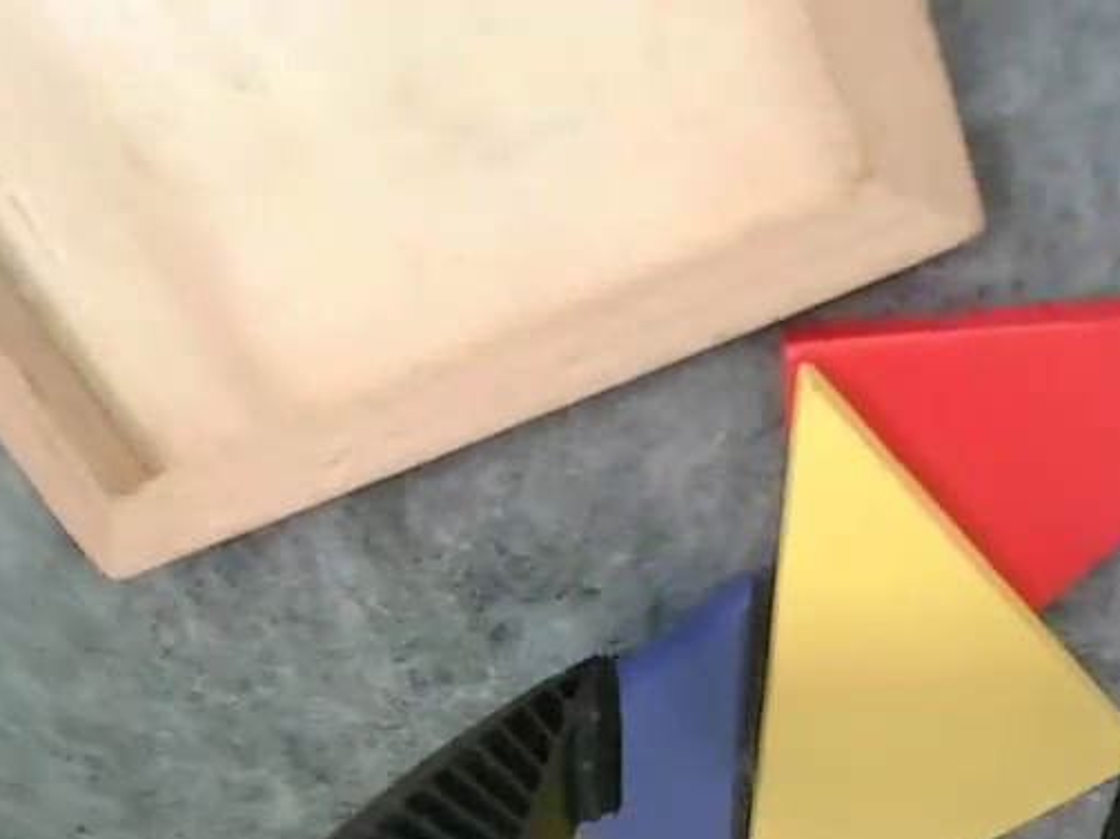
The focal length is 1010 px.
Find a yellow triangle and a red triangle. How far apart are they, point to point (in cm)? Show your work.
Yellow triangle: pixel (896, 646), depth ≈ 13.5 cm
Red triangle: pixel (1074, 426), depth ≈ 12.9 cm
Difference across the image ≈ 3.6 cm
Depth difference = 13.5 − 12.9 = 0.6 cm
Total distance = √(difference across the image² + depth difference²) = √(3.6² + 0.6²) = 3.6 cm
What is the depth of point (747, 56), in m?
0.112
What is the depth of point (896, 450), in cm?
13.0
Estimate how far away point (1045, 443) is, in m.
0.130
